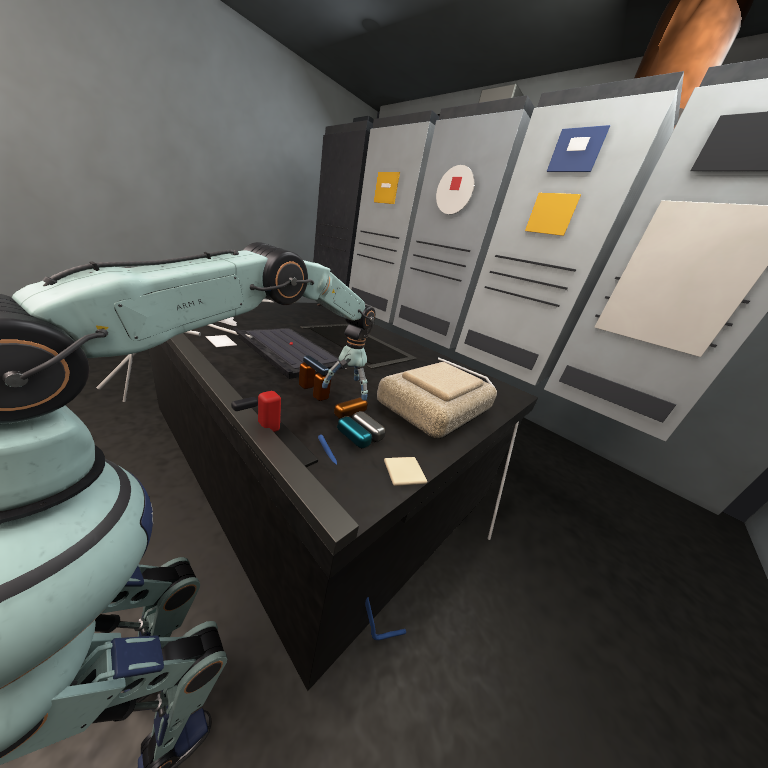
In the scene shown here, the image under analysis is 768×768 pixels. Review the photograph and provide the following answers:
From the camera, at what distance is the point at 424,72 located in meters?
2.60

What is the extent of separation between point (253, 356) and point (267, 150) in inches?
114.19

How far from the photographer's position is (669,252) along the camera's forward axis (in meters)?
1.19

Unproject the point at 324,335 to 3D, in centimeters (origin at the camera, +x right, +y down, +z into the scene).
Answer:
(-36.0, -29.3, 169.2)

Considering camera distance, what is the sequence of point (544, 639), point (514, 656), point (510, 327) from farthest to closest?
point (510, 327) → point (544, 639) → point (514, 656)

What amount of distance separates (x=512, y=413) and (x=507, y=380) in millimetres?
1879

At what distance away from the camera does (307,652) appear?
81.6 cm

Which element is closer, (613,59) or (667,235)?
(667,235)

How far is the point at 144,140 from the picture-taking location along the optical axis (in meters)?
2.30

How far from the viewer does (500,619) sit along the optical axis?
1.18 metres

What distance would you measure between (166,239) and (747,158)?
12.454 feet

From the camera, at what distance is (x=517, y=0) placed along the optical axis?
1.73 meters

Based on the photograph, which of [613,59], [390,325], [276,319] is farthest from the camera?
[390,325]

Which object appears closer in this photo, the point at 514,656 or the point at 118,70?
the point at 514,656

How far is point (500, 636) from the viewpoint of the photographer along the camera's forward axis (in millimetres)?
1126

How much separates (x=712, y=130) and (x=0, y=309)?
6.552 ft

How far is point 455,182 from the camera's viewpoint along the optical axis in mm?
1724

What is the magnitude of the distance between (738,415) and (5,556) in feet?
10.88

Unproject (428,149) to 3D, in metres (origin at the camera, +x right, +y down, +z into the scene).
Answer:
(0.298, -1.571, 1.875)

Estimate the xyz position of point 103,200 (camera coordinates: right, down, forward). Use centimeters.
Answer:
(-228.7, -149.6, 228.2)

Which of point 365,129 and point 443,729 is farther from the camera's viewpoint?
point 365,129

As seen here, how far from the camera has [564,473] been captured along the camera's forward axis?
2199 millimetres

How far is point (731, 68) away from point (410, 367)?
5.303 feet
